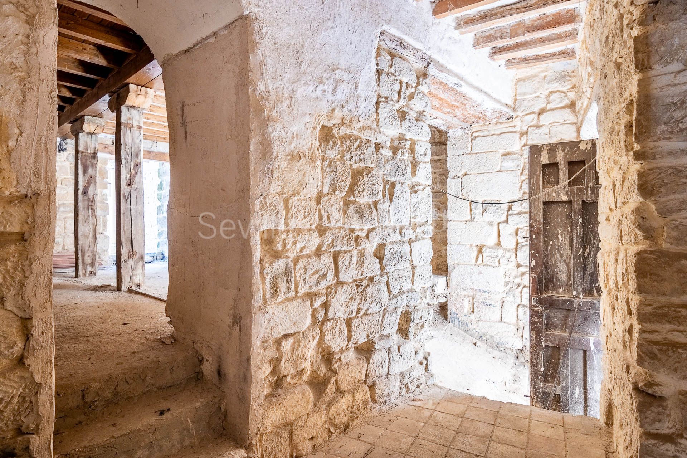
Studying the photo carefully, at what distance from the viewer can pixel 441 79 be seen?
294 cm

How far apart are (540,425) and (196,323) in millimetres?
1878

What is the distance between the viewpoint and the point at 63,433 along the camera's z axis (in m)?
1.37

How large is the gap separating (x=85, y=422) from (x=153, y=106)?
4.23m

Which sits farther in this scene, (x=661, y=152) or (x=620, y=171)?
(x=620, y=171)

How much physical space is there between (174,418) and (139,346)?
537mm

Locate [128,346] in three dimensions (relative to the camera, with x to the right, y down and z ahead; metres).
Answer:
(-1.06, 0.58, 1.90)

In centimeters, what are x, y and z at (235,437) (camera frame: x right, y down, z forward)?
(-46, 89, 165)

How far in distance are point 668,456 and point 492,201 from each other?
2.99 metres

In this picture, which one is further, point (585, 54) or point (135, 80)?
point (135, 80)

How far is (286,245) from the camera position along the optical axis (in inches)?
67.4

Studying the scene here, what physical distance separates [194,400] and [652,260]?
6.05 feet

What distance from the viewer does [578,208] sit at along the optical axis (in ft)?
10.7

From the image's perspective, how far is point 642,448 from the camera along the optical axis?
134 cm

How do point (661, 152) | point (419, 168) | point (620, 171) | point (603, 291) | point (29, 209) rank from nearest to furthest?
1. point (29, 209)
2. point (661, 152)
3. point (620, 171)
4. point (603, 291)
5. point (419, 168)

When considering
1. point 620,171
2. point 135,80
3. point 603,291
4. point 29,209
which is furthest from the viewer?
point 135,80

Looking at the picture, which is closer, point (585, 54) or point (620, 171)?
point (620, 171)

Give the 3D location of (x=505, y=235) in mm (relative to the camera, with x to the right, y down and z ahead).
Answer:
(1669, 68, 3992)

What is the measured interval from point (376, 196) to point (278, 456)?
1388 millimetres

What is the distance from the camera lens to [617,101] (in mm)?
1614

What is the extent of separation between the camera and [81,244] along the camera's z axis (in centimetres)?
465

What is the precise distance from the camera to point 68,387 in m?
1.43

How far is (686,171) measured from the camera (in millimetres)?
1279
